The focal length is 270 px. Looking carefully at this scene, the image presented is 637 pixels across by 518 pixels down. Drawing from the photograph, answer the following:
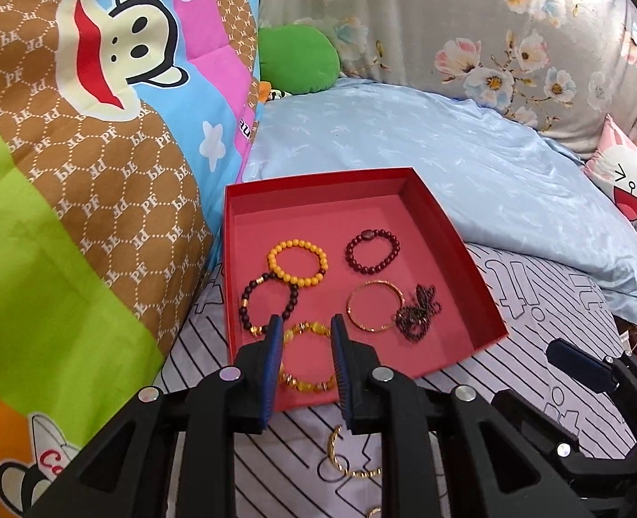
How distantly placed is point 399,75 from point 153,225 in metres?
1.026

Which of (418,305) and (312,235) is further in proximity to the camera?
(312,235)

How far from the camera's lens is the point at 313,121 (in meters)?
0.553

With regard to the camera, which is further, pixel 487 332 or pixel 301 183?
pixel 301 183

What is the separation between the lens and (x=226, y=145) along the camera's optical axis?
1.084 feet

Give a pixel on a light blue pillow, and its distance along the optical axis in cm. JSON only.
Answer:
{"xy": [461, 153], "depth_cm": 51.1}

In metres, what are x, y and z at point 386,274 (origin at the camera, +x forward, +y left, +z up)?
(0.293, -0.074, -0.017)

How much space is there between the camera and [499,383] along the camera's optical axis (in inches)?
8.53

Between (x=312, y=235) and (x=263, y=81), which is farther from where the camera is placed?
(x=263, y=81)

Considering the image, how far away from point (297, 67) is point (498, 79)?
2.541 feet

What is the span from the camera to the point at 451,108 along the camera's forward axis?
779 millimetres

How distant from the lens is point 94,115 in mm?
154

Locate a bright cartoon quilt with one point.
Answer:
(62, 162)

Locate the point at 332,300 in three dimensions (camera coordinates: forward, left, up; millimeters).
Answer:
(273, -14, -42)

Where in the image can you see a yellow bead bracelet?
(297, 264)

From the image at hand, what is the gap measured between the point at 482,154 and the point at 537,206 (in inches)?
7.67

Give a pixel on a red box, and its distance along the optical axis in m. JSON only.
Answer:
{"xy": [439, 238], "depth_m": 0.302}

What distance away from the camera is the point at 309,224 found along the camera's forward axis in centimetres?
33.0

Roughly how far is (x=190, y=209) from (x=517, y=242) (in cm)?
44.7

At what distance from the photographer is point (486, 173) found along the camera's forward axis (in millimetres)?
464

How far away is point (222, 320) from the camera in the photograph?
0.851 feet

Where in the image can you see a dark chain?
[416,313]

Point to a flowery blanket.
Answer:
[483,29]
